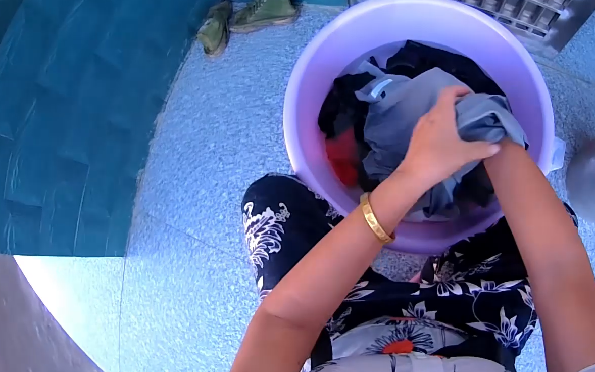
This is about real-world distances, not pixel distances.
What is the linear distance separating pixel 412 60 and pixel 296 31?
383 millimetres

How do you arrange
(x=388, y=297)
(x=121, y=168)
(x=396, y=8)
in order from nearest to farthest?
(x=388, y=297) < (x=396, y=8) < (x=121, y=168)

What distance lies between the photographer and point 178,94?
956 mm

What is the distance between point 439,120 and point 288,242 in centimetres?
22.4

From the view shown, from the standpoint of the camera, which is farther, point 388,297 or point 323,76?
point 323,76

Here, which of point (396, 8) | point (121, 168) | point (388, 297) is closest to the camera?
point (388, 297)

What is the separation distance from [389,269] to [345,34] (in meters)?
0.565

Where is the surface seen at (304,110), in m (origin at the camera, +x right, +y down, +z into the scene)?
(0.012, -0.156, 0.637)

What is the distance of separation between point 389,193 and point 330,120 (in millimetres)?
444

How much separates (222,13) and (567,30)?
1011 millimetres

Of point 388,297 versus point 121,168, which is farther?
point 121,168

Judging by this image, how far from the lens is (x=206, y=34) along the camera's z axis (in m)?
0.864

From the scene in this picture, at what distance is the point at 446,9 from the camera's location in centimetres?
54.1

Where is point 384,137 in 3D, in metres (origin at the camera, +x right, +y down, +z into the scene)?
(0.191, -0.107, 0.661)

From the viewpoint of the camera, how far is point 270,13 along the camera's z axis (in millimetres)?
842

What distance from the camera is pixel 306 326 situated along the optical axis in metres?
0.302

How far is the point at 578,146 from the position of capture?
586 millimetres

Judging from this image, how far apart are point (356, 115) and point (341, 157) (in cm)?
10.5

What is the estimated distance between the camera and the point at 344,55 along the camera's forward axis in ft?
2.253

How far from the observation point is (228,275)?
0.826m

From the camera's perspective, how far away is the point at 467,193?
0.617m

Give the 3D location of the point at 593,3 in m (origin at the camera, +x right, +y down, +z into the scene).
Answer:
(0.632, -0.410, 0.353)

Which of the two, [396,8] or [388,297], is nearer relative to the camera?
[388,297]
